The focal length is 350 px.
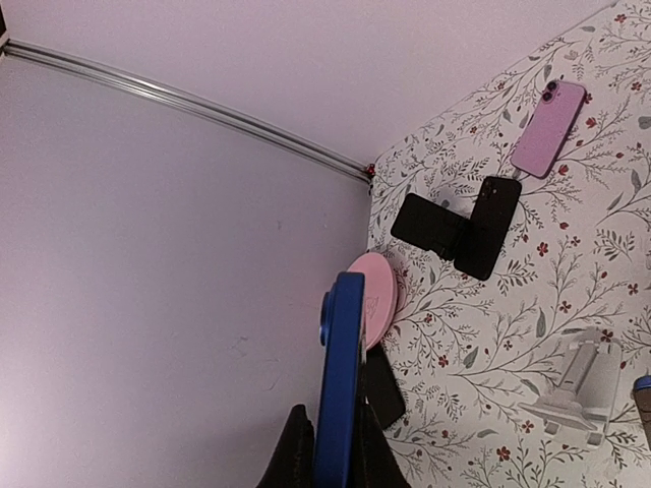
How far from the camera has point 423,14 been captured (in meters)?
0.431

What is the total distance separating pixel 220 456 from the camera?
0.547 m

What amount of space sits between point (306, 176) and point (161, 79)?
398mm

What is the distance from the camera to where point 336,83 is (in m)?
0.603

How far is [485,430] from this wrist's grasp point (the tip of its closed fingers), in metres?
0.369

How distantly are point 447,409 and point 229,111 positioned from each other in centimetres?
70.0

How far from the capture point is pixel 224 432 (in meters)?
0.565

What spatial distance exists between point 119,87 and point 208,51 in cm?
23.4

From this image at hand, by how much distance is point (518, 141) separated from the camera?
1.432 ft

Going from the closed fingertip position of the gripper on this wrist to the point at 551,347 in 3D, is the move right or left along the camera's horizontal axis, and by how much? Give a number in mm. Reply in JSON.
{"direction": "right", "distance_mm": 248}

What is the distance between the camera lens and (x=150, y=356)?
21.27 inches

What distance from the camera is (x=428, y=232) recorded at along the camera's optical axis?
48.8 centimetres

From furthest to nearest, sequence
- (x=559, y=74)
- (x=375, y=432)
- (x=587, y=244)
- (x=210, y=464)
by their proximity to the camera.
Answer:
(x=210, y=464) → (x=559, y=74) → (x=587, y=244) → (x=375, y=432)

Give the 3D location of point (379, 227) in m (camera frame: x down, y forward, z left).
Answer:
(-0.030, 0.707, -0.109)

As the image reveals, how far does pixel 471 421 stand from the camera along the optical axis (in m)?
0.375

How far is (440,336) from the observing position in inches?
18.69

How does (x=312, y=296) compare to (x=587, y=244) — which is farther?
(x=312, y=296)

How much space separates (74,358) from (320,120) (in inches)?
26.54

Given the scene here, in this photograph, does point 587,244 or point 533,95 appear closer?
point 587,244

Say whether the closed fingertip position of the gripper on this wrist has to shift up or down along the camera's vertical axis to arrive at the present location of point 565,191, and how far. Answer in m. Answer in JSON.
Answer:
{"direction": "up", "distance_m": 0.114}

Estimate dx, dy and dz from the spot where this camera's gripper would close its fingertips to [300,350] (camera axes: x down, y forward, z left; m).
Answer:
(0.168, 0.589, 0.055)

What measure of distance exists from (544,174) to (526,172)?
0.033 m

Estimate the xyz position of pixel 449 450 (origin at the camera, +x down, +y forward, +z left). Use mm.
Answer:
(278, 384, -163)

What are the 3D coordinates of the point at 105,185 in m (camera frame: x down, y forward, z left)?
(-0.108, 0.564, 0.423)

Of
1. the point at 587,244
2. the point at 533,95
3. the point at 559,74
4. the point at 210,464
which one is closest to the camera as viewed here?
the point at 587,244

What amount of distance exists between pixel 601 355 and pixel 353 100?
1.927ft

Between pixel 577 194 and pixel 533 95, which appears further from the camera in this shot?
pixel 533 95
